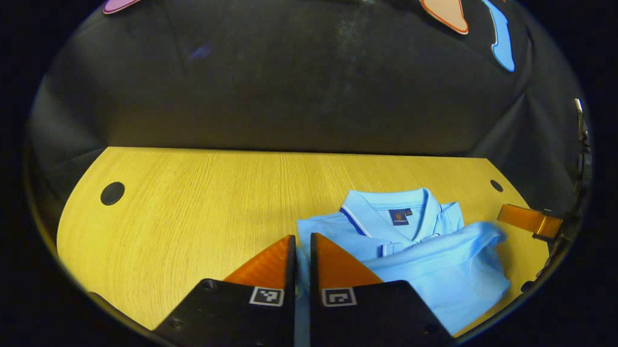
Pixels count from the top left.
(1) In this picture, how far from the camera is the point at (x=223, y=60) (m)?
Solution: 0.18 m
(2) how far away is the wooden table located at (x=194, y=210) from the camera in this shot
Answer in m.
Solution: 0.20 m
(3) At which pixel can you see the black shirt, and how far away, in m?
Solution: No black shirt in view, so I can't say.
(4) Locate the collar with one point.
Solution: (x=390, y=213)
